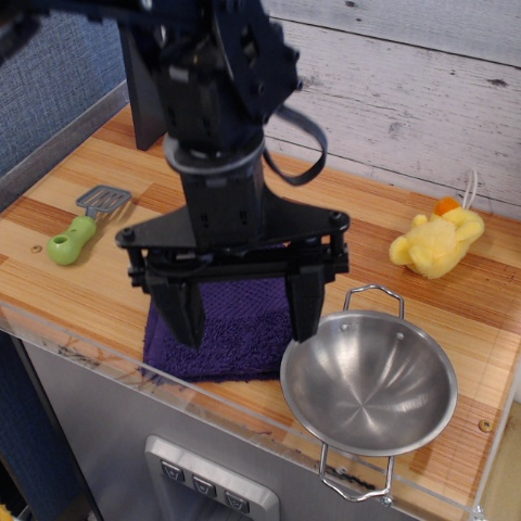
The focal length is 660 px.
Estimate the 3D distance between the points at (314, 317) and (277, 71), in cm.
11.7
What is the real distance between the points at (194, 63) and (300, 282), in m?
0.106
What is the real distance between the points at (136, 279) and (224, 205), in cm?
6.5
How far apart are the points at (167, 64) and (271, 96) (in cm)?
3.9
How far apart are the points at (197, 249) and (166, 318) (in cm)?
4.4
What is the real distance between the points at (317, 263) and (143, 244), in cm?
7.6
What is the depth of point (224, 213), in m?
0.268
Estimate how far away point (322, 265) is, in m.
0.285
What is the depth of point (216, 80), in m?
0.225
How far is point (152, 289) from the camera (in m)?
0.294
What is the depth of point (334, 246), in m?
0.291
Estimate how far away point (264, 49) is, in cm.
22.9
